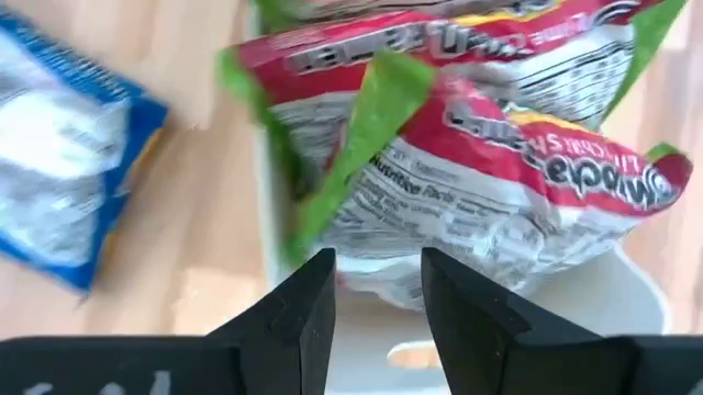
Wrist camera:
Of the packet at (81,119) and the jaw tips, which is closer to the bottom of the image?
the jaw tips

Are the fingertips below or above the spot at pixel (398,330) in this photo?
above

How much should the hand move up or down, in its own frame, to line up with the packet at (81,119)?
3.3 cm up

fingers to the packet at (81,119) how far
15.2 cm

